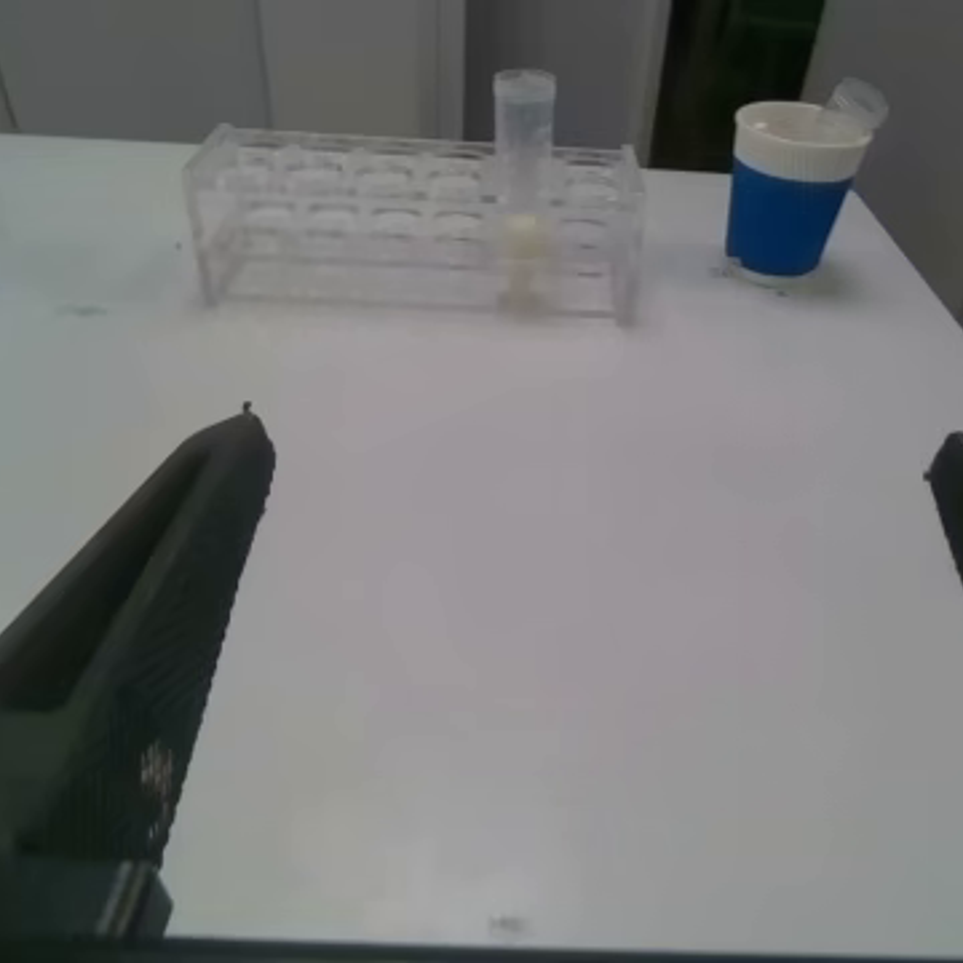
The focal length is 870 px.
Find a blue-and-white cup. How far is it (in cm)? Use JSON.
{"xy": [798, 148], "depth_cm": 47.5}
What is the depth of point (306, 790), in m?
0.27
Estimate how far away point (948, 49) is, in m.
1.40
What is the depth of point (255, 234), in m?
0.48
